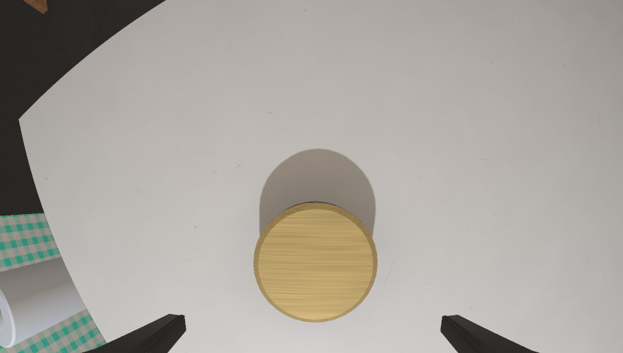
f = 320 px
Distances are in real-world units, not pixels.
- Measure the point at 197,48 to the point at 311,74, straight line.
- 10.3 cm
- How far is it from the point at 582,92 over to the can at 315,262?
- 32.7 cm
- Need the closer of the point at 582,92 and the can at 315,262 to the camera.
- the can at 315,262
